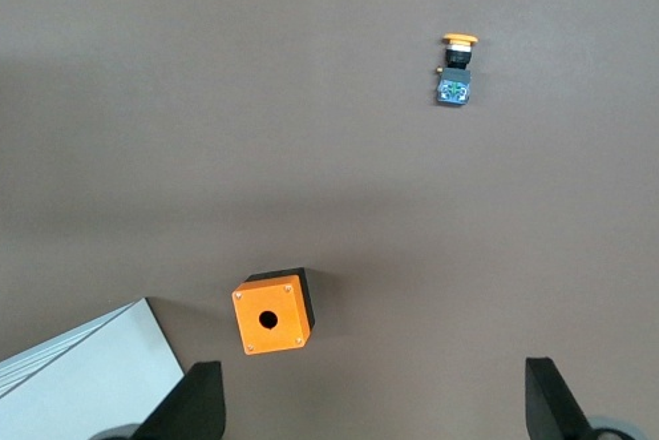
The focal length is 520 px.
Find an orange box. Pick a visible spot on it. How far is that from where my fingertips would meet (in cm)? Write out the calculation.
Where the fingertips would meet: at (374, 368), depth ≈ 16.4 cm
Orange box: at (274, 311), depth ≈ 58.6 cm
Forward = object depth - fingertip depth = 58.6 - 16.4 = 42.2 cm
Right of the fingertips ≈ -14.2 cm
Down from the fingertips ≈ 8.9 cm
Distance = sqrt(forward^2 + right^2 + down^2) = sqrt(42.2^2 + (-14.2)^2 + 8.9^2) = 45.4 cm
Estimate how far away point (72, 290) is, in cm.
65.6
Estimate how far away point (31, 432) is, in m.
0.424
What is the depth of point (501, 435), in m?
0.670
